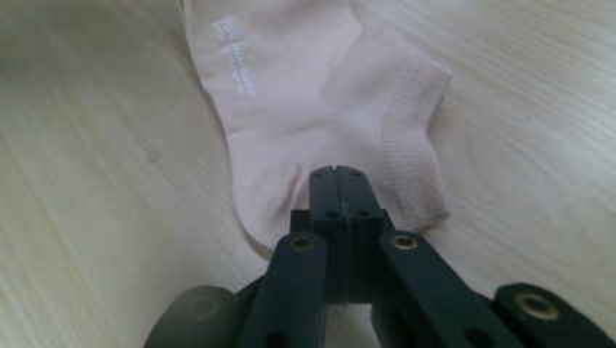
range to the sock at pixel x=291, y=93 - 13.3 cm
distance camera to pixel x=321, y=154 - 11.0 cm
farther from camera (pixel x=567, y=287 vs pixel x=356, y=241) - pixel x=567, y=287
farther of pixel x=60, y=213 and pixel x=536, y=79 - pixel x=536, y=79
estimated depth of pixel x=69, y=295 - 10.6 cm
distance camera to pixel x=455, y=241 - 11.1 cm
